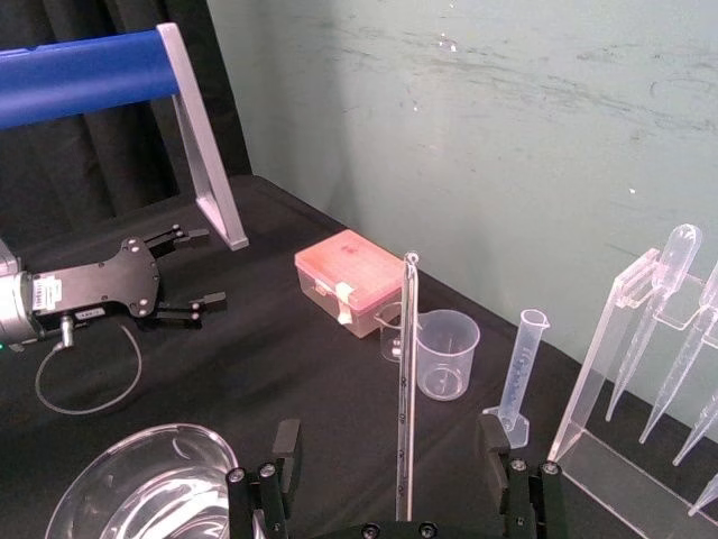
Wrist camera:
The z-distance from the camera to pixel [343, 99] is 0.973 metres.
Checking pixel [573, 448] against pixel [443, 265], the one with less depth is pixel [573, 448].
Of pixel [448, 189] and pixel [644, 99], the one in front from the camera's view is pixel [644, 99].
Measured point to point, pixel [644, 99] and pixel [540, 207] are 0.211 metres apart.
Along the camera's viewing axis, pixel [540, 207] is 0.697 metres out.
